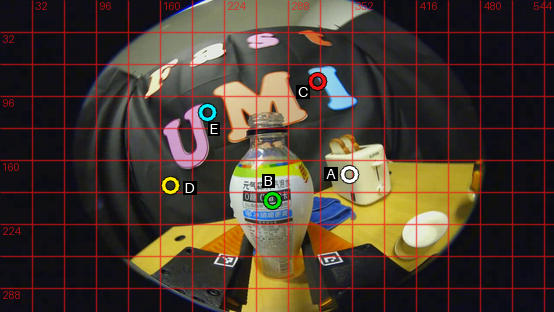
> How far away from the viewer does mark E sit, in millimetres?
Roughly 535 millimetres from the viewpoint.
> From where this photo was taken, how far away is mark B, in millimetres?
About 70 millimetres.
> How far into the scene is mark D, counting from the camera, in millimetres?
512 millimetres.
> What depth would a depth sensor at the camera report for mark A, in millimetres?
Maybe 331 millimetres.
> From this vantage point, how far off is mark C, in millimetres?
577 millimetres from the camera.
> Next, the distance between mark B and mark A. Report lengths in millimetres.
Straight line: 327 millimetres.
